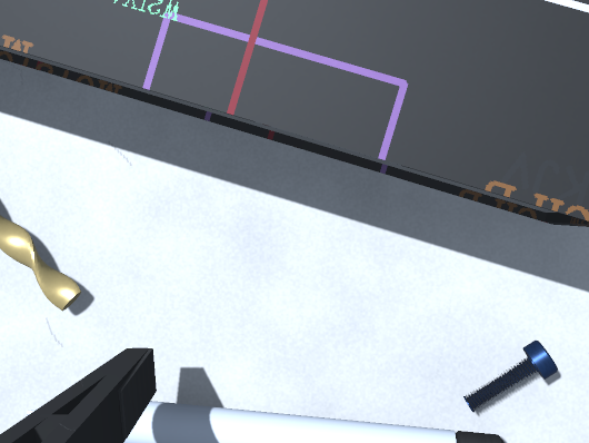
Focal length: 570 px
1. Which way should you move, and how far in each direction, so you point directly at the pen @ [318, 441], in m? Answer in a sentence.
In its own frame, the gripper should go toward the pen @ [318, 441] by 0.017 m left and 0.015 m down.
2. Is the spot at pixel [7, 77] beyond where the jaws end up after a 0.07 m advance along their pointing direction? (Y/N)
N.
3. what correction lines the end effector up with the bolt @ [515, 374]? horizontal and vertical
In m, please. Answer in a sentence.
The sideways and vertical offset from the gripper's axis to the bolt @ [515, 374] is 0.024 m right and 0.003 m down.
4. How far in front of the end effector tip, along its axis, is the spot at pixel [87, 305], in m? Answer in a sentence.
The forward offset of the spot at pixel [87, 305] from the gripper's fingertips along the gripper's pointing direction is 0.017 m.
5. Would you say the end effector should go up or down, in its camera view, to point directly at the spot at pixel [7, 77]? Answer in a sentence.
To point right at the spot at pixel [7, 77], the image-frame shift for the gripper is up.
